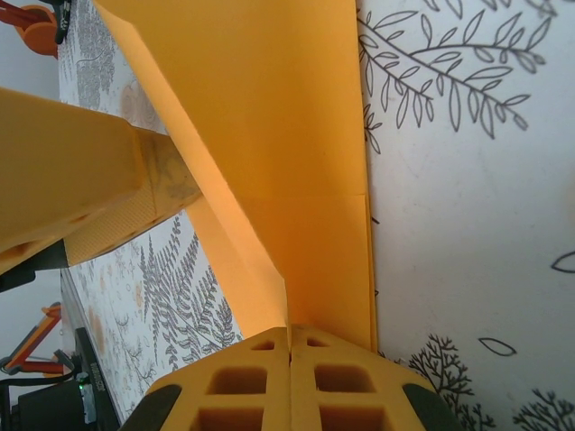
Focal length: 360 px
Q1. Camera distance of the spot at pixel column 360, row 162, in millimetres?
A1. Estimated at 79 mm.

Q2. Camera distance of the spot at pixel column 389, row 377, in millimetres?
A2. Estimated at 66 mm.

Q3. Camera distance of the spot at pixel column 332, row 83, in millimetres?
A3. Estimated at 81 mm.

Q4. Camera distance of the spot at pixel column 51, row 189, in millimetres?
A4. Estimated at 66 mm.

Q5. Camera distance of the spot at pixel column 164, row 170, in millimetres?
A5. Estimated at 116 mm.

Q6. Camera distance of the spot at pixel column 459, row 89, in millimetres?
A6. Estimated at 63 mm.

